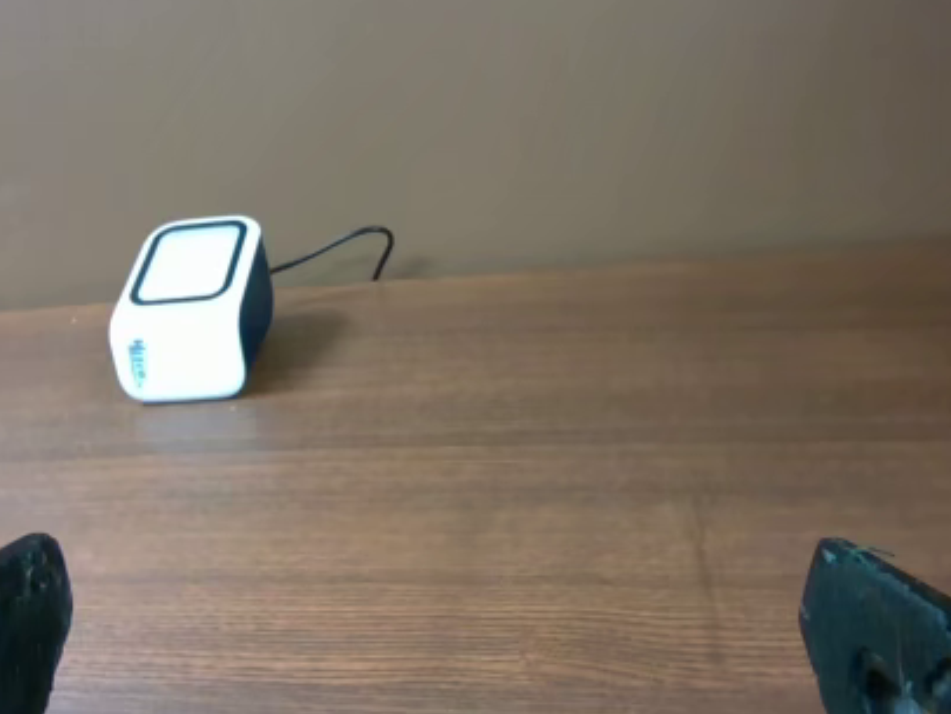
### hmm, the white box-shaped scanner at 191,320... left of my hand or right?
Left

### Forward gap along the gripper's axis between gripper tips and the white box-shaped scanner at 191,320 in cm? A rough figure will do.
36 centimeters

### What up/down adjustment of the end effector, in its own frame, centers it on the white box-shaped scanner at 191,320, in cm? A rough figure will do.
15 centimeters down

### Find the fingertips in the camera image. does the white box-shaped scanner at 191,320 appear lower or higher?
Higher

